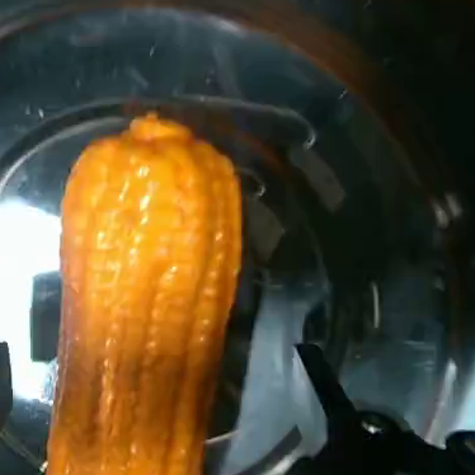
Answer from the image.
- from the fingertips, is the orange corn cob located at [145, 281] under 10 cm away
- Yes.
